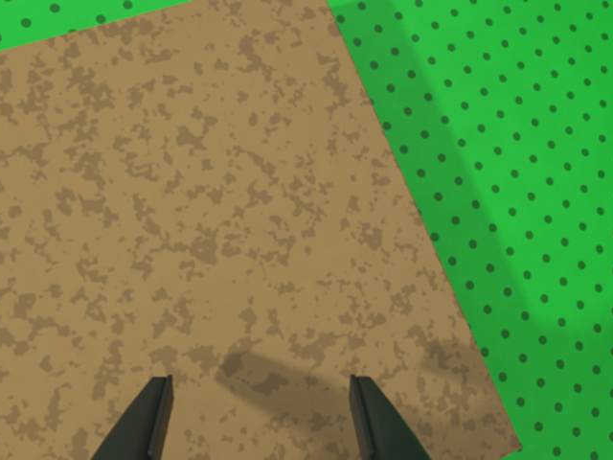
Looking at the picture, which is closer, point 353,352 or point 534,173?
point 353,352

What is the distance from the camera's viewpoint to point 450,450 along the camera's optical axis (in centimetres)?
14.0

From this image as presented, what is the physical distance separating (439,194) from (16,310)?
0.131 m

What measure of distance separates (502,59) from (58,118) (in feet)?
0.498

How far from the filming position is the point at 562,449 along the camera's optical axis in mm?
177

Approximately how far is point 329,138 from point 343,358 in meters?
0.058

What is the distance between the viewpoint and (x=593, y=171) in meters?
0.199

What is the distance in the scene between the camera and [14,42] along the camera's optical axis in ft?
0.503

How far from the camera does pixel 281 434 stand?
13.0 cm

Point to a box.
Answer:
(154, 250)

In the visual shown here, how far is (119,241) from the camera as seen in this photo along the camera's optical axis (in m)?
0.127

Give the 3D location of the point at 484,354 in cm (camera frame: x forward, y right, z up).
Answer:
(17.6, 5.7, -4.0)

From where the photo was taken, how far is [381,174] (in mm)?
148

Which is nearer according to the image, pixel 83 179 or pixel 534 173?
pixel 83 179

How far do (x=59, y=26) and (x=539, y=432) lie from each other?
0.644ft

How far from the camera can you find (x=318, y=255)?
14.0 centimetres

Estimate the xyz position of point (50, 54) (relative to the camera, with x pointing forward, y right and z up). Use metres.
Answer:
(0.130, -0.064, 0.044)

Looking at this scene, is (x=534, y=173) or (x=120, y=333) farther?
(x=534, y=173)
